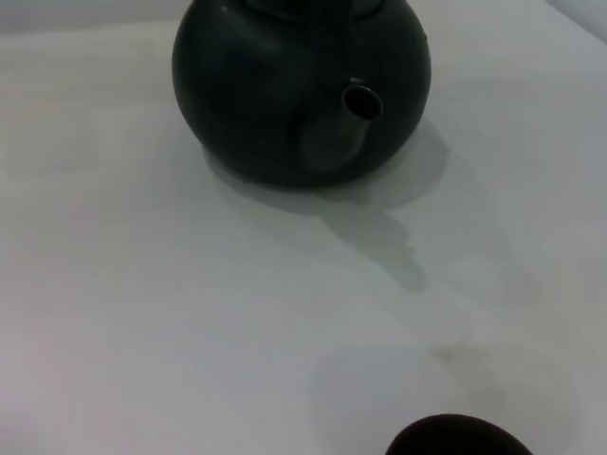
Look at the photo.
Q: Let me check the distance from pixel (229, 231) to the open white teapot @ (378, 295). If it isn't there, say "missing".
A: missing
Q: At which pixel can you see a teapot, and how far away, in cm? If it isn't there, say "missing".
A: (285, 84), 24.2 centimetres
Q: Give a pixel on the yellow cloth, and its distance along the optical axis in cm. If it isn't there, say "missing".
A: missing
Q: How far from pixel (235, 271) is pixel (52, 427)?
A: 9.4 centimetres
